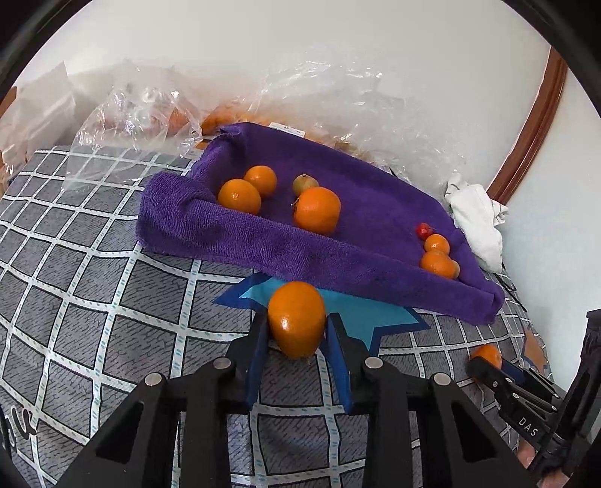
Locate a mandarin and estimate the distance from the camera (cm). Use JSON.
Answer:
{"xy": [297, 319], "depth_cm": 10.7}

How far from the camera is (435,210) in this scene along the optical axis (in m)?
0.329

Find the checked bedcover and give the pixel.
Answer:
(94, 285)

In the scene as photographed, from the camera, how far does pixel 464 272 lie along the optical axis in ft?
0.807

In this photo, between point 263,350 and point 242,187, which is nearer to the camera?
point 263,350

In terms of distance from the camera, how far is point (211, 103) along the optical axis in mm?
250

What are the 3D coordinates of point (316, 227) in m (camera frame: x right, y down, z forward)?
(0.015, -0.025, 0.175)

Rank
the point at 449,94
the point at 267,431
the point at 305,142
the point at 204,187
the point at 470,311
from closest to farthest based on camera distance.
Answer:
1. the point at 267,431
2. the point at 204,187
3. the point at 470,311
4. the point at 305,142
5. the point at 449,94

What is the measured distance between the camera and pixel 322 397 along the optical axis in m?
0.111

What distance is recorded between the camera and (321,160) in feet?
0.958

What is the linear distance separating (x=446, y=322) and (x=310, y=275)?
0.511ft

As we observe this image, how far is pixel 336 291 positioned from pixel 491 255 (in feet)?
1.086

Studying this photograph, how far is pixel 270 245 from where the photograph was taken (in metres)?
0.143

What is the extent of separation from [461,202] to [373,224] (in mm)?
274

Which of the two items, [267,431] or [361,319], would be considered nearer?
[267,431]

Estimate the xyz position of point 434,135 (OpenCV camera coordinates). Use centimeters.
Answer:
(31.4, -28.6, 40.2)

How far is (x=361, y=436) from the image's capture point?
0.098 meters

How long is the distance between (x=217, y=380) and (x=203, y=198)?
10.7 cm

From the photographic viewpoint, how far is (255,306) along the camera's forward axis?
0.447ft
